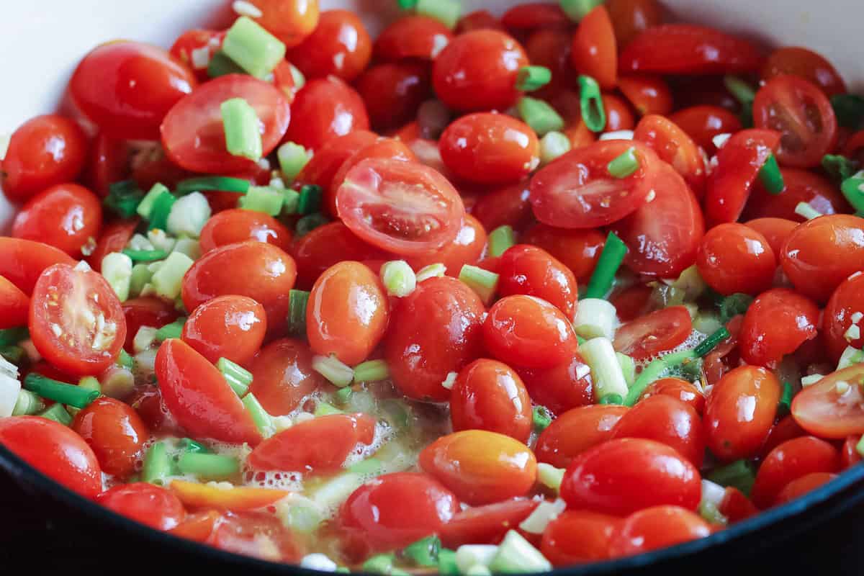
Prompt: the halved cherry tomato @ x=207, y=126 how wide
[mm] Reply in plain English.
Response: The halved cherry tomato @ x=207, y=126 measures 25 millimeters across.

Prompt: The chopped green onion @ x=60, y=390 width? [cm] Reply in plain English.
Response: To fit around the chopped green onion @ x=60, y=390, the fingers should spread 0.5 centimeters.

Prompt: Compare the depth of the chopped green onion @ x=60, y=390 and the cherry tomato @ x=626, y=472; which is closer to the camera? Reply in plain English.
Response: Comparing the chopped green onion @ x=60, y=390 and the cherry tomato @ x=626, y=472, the smaller distance from the camera belongs to the cherry tomato.

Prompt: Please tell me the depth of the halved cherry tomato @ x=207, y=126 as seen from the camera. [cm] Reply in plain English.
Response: The distance between the lens and the halved cherry tomato @ x=207, y=126 is 37.4 centimeters.

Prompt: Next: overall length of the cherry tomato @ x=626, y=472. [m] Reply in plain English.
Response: At full length, the cherry tomato @ x=626, y=472 measures close to 0.027 meters.

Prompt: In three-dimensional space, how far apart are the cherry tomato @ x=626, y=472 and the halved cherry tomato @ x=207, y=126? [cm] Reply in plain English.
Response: distance from the cherry tomato @ x=626, y=472 to the halved cherry tomato @ x=207, y=126 is roughly 15.5 centimeters

